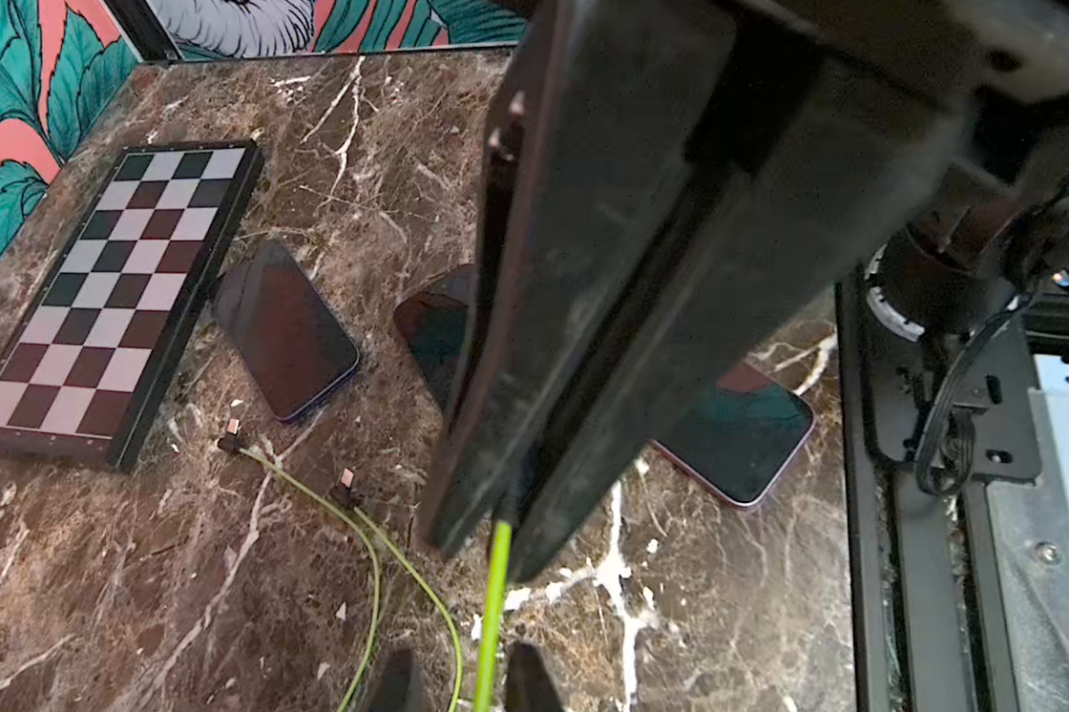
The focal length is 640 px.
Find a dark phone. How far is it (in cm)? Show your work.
Position in the image: (295, 345)
Endpoints: (241, 357), (322, 300)
Size in the image = √((322 − 241)² + (357 − 300)²) = 99 px
Actual size ≈ 7.0 cm
Distance from the camera = focal length × actual size / size in the image = 640 × 7.0 / 99 = 45.3 cm
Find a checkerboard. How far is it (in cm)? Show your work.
Position in the image: (72, 393)
Endpoints: (41, 454), (202, 147)
Size in the image = √((202 − 41)² + (454 − 147)²) = 347 px
Actual size ≈ 27.2 cm
Distance from the camera = focal length × actual size / size in the image = 640 × 27.2 / 347 = 50.2 cm
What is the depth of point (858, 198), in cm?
7.4
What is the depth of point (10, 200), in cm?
66.2
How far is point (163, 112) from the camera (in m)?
0.685
